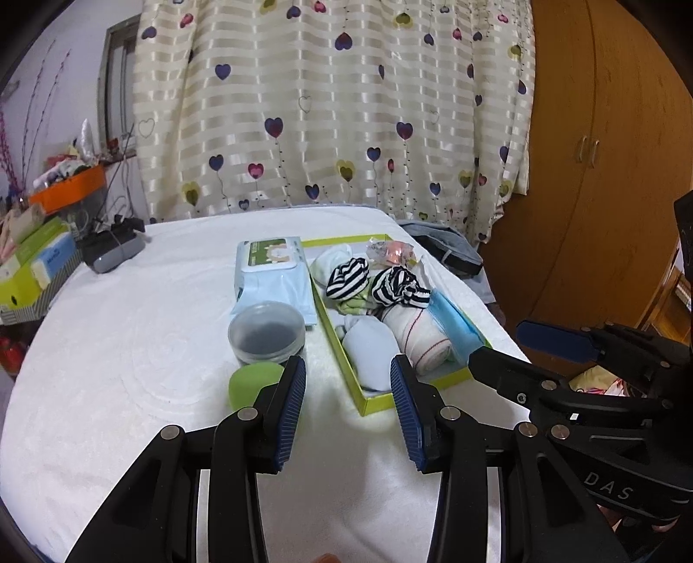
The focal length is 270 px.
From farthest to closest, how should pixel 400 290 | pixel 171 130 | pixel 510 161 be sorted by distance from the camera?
pixel 510 161, pixel 171 130, pixel 400 290

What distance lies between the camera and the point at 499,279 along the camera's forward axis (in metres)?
1.031

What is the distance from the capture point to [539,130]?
64.8cm

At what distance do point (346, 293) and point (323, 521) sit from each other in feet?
0.740

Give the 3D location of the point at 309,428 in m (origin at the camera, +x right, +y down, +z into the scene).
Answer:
(-0.031, 0.117, 0.208)

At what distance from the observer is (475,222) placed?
0.978 metres

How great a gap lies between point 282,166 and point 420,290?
2.136 feet

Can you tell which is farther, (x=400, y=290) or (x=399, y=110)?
(x=399, y=110)

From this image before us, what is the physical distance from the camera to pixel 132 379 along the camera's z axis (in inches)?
8.49

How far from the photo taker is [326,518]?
145 millimetres

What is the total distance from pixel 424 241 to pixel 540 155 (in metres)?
0.605

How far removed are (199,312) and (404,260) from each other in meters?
0.275

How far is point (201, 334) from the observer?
284mm

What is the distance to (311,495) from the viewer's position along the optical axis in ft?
0.526

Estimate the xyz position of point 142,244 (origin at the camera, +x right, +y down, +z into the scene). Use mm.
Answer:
(-434, -105, 441)

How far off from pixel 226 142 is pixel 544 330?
0.781 metres

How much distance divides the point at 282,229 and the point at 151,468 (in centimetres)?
50.5

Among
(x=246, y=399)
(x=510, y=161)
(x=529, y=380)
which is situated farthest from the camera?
(x=510, y=161)

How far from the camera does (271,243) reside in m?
0.337

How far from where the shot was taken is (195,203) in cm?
64.1

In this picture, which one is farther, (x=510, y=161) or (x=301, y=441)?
(x=510, y=161)

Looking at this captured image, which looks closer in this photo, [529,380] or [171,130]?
[529,380]

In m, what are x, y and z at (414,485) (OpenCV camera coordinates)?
(0.055, 0.154, 0.169)
